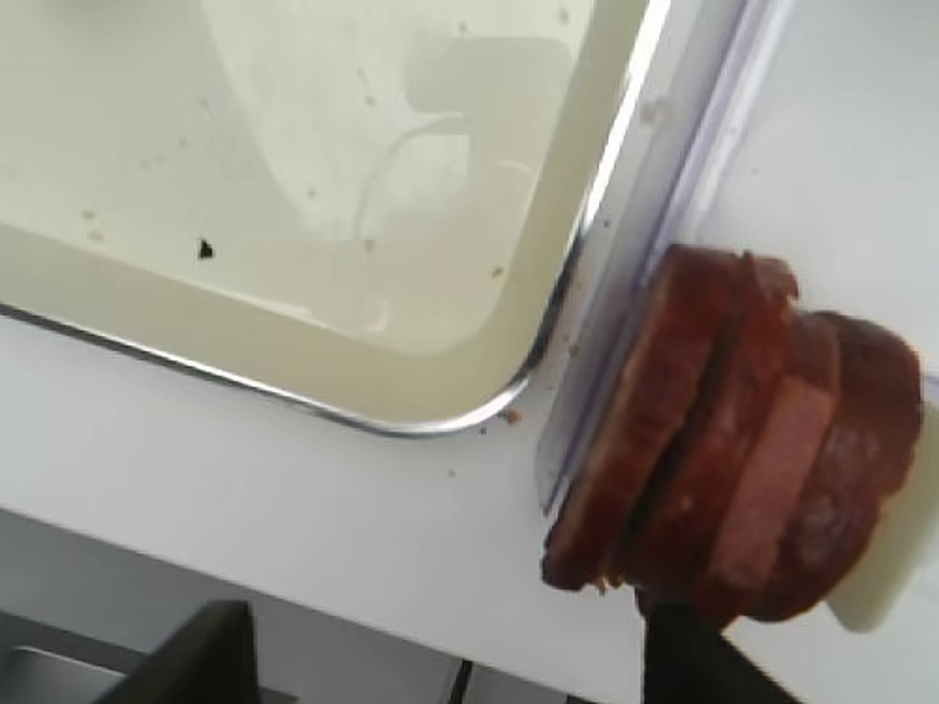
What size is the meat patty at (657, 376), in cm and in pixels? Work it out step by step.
Real size ≈ 5.9 cm
Opposite edges: (571, 589), (709, 250)
Size in the image = √((709 - 571)² + (589 - 250)²) = 366 px
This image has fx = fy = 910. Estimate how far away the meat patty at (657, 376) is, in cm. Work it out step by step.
Depth = focal length × real size / size in the image = 910 × 5.9 / 366 = 14.7 cm
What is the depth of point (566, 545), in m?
0.15
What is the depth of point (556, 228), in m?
0.19
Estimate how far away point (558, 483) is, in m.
0.21
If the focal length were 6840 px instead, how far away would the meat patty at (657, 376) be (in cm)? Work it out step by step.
Depth = focal length × real size / size in the image = 6840 × 5.9 / 366 = 110.3 cm
